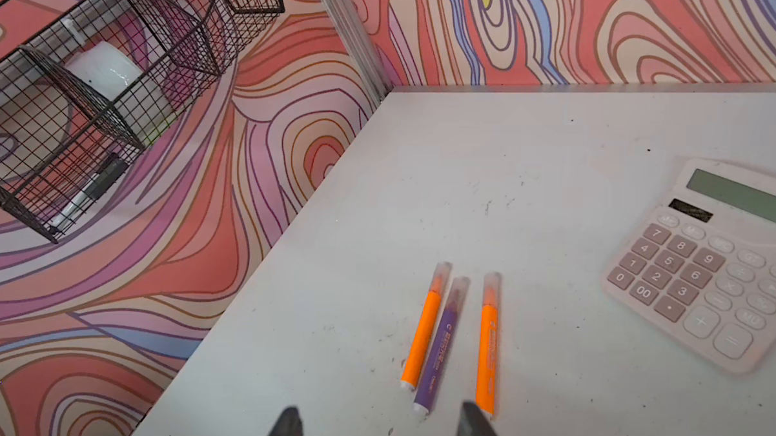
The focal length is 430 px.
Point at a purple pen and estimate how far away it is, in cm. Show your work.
Location: (438, 344)
Edges: (420, 414), (461, 276)
Apparent size = √((461 − 420)² + (414 − 276)²) = 144 px
Actual size ≈ 13.7 cm
Distance = focal length × actual size / apparent size = 430 × 13.7 / 144 = 40.9 cm
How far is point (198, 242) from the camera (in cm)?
66.3
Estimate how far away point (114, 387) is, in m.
0.600
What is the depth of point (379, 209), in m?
0.622
